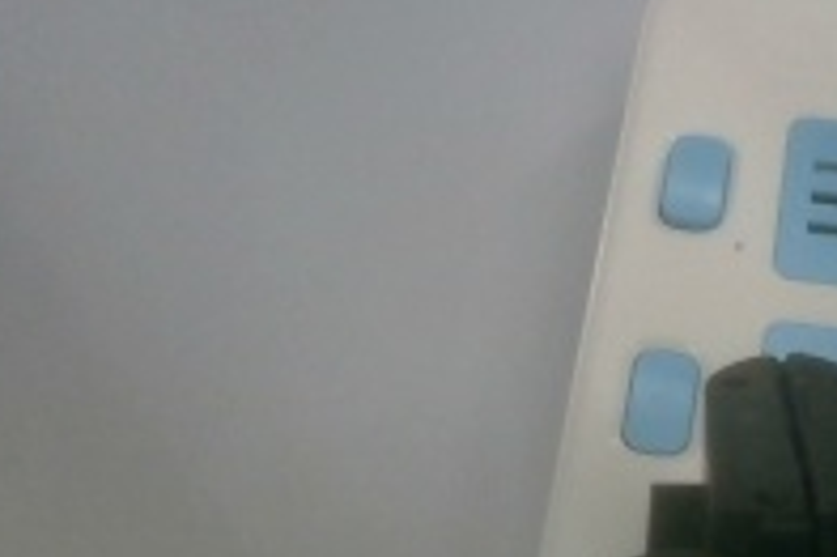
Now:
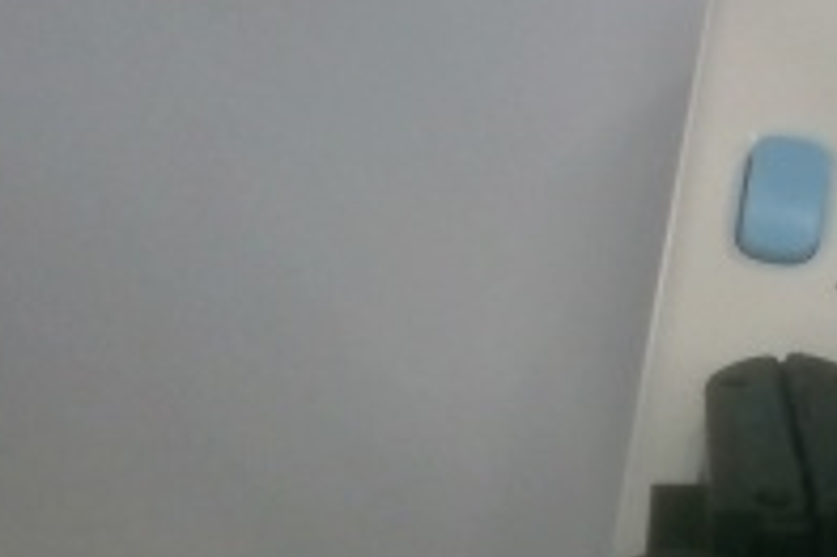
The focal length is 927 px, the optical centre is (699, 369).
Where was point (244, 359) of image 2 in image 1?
[265, 324]
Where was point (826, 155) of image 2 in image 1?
[728, 148]
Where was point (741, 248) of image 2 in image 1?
[663, 219]
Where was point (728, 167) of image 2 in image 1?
[653, 161]
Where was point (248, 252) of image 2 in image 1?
[270, 241]
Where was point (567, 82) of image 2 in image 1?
[532, 106]
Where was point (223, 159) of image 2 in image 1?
[249, 167]
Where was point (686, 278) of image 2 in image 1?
[620, 242]
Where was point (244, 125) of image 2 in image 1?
[267, 140]
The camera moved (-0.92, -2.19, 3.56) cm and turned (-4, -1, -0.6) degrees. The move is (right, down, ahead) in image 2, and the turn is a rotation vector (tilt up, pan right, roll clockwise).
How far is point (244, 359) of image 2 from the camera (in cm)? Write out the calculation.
Match in image 1: (265, 324)
Lens distortion: small
Without the rotation = (265, 324) rotated by (4, 1, 0.6) degrees = (283, 255)
Shift in y = 255 - 359 = -104 px
Pixels from centre = 255 - 369 = -114 px
Depth = (focal length · move down - pixels from centre · move ahead) / shift = (927 · (-2.19) - (-114) · 3.56) / (-104) = (-2030.13 - (-405.84)) / (-104) = -1624.29 / (-104) = 15.6 cm
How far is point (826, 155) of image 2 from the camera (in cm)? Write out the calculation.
Match in image 1: (728, 148)
Lens distortion: small
Without the rotation = (728, 148) rotated by (4, 1, 0.6) degrees = (748, 79)
Shift in x = 748 - 826 = -78 px
Pixels from centre = 748 - 699 = 49 px
Depth = (focal length · move right - pixels from centre · move ahead) / shift = (927 · (-0.92) - 49 · 3.56) / (-78) = (-852.84 - 174.44) / (-78) = -1027.28 / (-78) = 13.2 cm
